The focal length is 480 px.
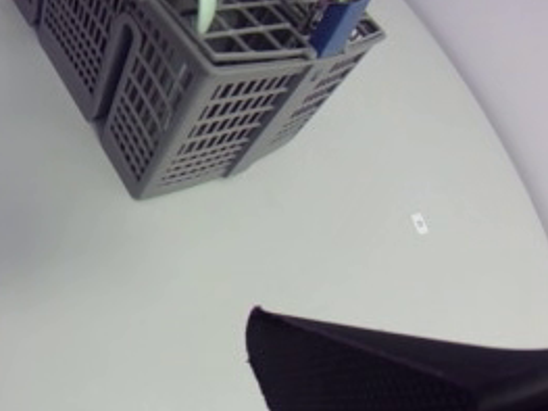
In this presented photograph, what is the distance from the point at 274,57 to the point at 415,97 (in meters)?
0.342

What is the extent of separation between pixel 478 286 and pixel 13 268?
0.381 meters

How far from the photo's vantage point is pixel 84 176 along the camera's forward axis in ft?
0.862

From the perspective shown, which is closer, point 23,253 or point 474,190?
point 23,253

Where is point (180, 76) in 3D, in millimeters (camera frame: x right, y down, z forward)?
(-39, -56, 198)

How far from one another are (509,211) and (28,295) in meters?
0.498

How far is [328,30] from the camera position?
21.1cm

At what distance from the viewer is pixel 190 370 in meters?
0.242

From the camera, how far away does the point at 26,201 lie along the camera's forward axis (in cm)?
23.6

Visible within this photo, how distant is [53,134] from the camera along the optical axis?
0.870ft

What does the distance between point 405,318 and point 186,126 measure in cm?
22.3

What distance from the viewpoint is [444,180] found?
1.493ft

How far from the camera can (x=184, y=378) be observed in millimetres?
238

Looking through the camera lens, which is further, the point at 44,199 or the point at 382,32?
the point at 382,32

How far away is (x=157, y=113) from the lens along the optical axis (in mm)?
222

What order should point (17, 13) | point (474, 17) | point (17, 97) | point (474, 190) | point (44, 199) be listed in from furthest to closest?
point (474, 17), point (474, 190), point (17, 13), point (17, 97), point (44, 199)

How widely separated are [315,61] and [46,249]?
17.0 cm

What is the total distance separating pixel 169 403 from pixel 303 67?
7.09 inches

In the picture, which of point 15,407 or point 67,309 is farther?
point 67,309

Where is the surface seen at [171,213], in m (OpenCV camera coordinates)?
(-0.061, 0.005, 0.281)

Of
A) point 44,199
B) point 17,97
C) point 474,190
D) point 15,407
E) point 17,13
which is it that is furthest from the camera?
point 474,190

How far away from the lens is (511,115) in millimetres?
577

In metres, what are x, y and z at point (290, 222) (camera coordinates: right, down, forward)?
(0.012, 0.011, 0.326)
